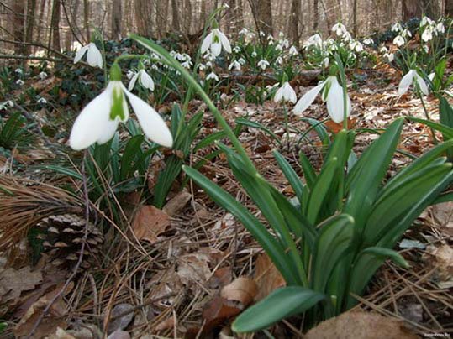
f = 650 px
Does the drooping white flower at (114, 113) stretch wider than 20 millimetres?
yes

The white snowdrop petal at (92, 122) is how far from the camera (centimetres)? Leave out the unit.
27.4

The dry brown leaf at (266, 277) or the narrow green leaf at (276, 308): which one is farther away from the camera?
dry brown leaf

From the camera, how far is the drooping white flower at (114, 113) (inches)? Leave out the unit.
11.0

